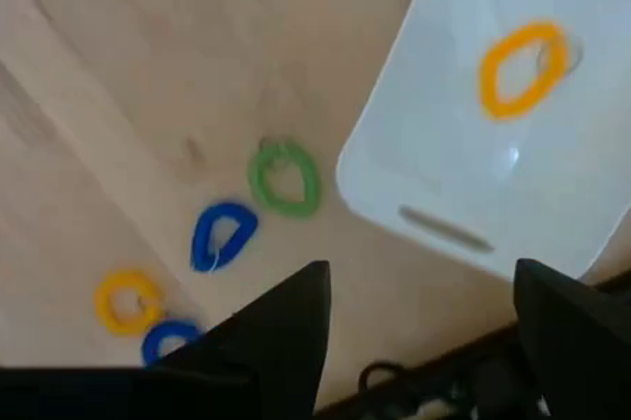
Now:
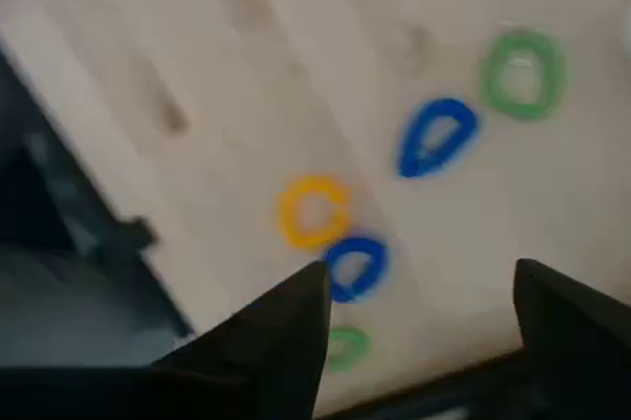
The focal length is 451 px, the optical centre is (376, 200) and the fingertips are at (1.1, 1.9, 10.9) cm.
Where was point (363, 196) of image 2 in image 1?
[169, 287]
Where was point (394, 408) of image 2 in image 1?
out of view
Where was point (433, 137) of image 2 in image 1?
[219, 236]
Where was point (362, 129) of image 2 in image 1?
[157, 230]
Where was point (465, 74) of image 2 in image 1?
[241, 180]
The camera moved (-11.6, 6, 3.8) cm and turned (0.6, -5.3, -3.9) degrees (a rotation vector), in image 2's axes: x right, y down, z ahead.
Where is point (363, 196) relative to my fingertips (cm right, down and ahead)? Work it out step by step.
In image 1: (169, 287)
Lens distortion: small
With the camera's turn undone = (169, 287) rotated by (-0.6, 5.3, 3.9) degrees = (212, 276)
Parallax in x = 212 - 363 = -151 px
Pixels from centre = 212 - 376 = -164 px
Depth = (focal length * move right - pixels from centre * move ahead) / parallax = (451 * (-11.6) - (-164) * 3.8) / (-151) = (-5231.6 - (-623.2)) / (-151) = -4608.4 / (-151) = 30.5 cm
Right of the camera = (x - centre x) * depth / focal length = (363 - 376) * 30.5 / 451 = -0.9 cm
Down from the camera = (y - centre y) * depth / focal length = (196 - 200) * 30.5 / 451 = -0.3 cm
From the fingertips = (right, down, depth) - fingertips = (-0.9, -0.3, 30.5) - (1.1, 1.9, 10.9) = (-2.0, -2.2, 19.6) cm
Would closing now pinch that exact spot? no
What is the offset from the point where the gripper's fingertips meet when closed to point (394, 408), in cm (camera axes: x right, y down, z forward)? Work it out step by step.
In image 1: out of view, so can't triangulate
Depth ≈ 33.5 cm
Right of the camera ≈ 1.3 cm
Down from the camera ≈ 15.6 cm
From the fingertips = (right, down, depth) - fingertips = (1.3, 15.6, 33.5) - (1.1, 1.9, 10.9) = (0.2, 13.7, 22.6) cm
Would closing now pinch that exact spot? no
